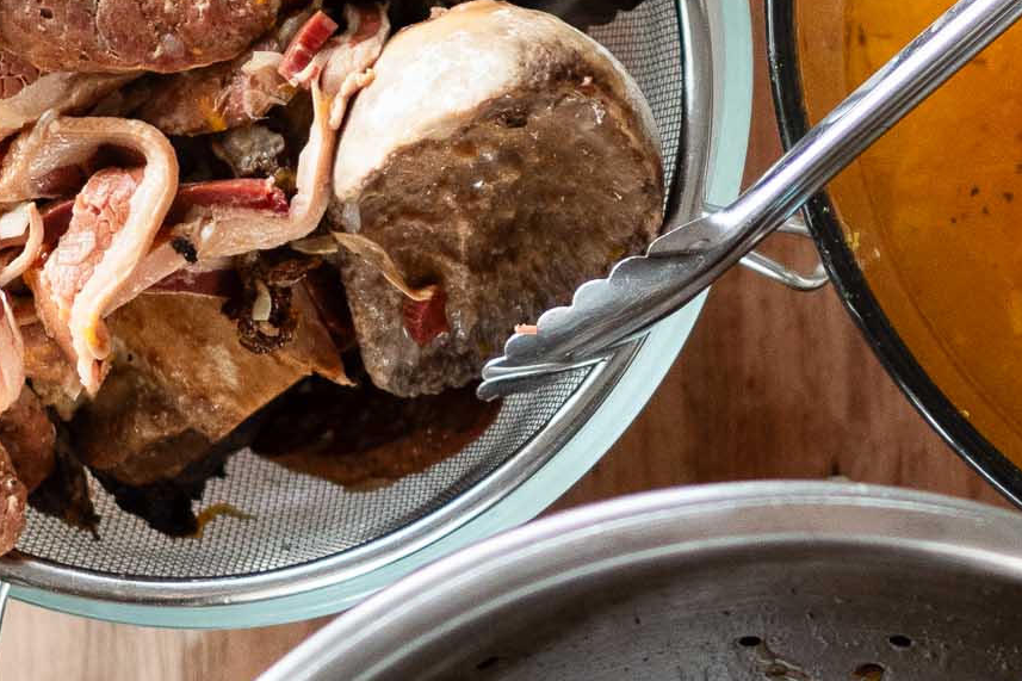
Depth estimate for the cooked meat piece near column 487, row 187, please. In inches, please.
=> About 20.6 inches from the camera.
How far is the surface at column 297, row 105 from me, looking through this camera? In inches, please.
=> The depth is 21.1 inches.
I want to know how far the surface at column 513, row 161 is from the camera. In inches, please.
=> The depth is 20.6 inches.
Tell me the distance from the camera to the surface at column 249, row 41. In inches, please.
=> Its depth is about 20.7 inches.
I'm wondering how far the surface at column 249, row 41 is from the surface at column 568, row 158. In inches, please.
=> I'd say 2.4 inches.
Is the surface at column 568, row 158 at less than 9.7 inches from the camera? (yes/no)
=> No
